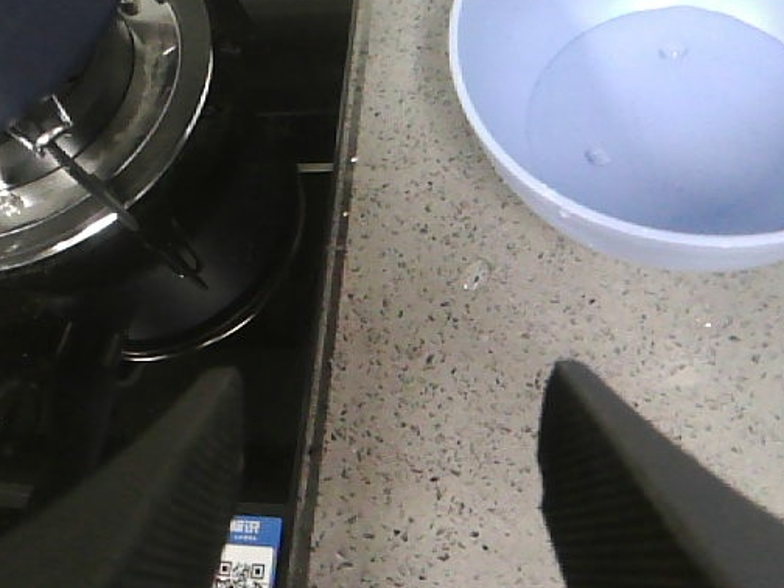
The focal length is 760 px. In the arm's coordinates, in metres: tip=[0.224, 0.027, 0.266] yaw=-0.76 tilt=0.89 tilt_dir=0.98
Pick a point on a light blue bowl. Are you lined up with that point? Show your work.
Light blue bowl: at (674, 58)
Spot straight below the gripper: (504, 531)
Error right in the picture ≈ 0.083 m
Error up in the picture ≈ 0.163 m
Picture right, in the arm's axes = (cos(yaw), sin(yaw)) = (cos(-0.76), sin(-0.76)) = (0.725, -0.689)
Picture up, in the arm's axes = (-sin(yaw), cos(yaw)) = (0.689, 0.725)
Move = error right × picture right + error up × picture up = 0.083 × (0.725, -0.689) + 0.163 × (0.689, 0.725) = (0.172, 0.061) m
New position = tip + move = (0.224, 0.027) + (0.172, 0.061) = (0.396, 0.088) m
Distance to move = √(0.172² + 0.061²) = 0.182 m
Lined up (within 0.02 m)? 0.182 ≥ 0.02, so no
